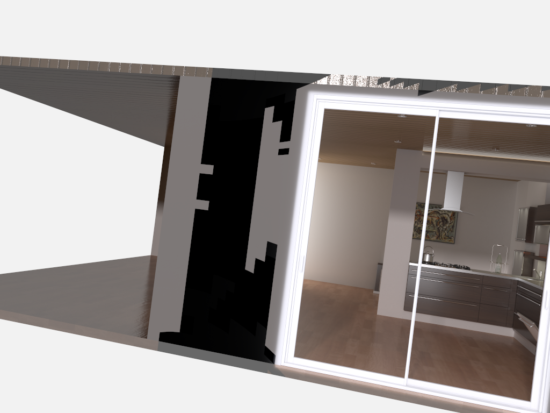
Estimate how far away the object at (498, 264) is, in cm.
760.0
